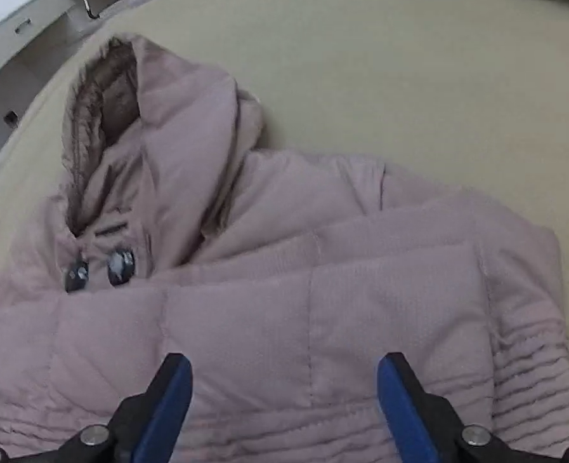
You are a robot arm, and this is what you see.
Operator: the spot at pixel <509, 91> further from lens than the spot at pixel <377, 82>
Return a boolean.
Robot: false
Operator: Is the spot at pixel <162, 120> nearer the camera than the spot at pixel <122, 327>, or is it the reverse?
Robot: the spot at pixel <122, 327>
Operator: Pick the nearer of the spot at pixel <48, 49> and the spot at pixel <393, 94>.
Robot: the spot at pixel <393, 94>
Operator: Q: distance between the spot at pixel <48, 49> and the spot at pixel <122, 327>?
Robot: 243.3 cm
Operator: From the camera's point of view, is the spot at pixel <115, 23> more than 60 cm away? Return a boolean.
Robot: true
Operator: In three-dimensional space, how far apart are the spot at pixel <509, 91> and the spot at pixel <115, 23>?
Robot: 123.4 cm
